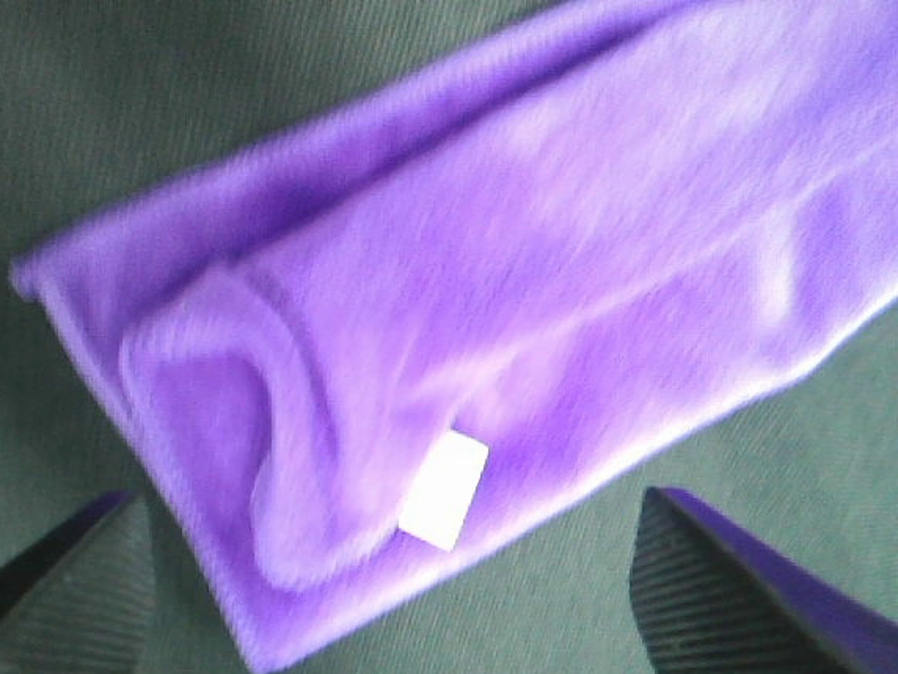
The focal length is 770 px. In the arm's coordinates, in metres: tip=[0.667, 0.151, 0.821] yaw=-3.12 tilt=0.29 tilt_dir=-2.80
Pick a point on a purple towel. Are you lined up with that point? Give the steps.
Purple towel: pixel (606, 227)
Where the gripper would land: (295, 371)
Error right in the image ≈ 0.094 m
Error up in the image ≈ 0.036 m
Image right, in the arm's axes = (cos(yaw), sin(yaw)) = (cos(-3.12), sin(-3.12)) = (-1.000, -0.022)
Image up, in the arm's axes = (-sin(yaw), cos(yaw)) = (0.022, -1.000)
Move = error right × image right + error up × image up = 0.094 × (-1.000, -0.022) + 0.036 × (0.022, -1.000) = (-0.093, -0.038) m
Target = tip + move = (0.667, 0.151) + (-0.093, -0.038) = (0.574, 0.113) m
Distance to move = √((-0.093)² + (-0.038)²) = 0.100 m
Lined up (within 0.02 m)? 0.100 ≥ 0.02, so no
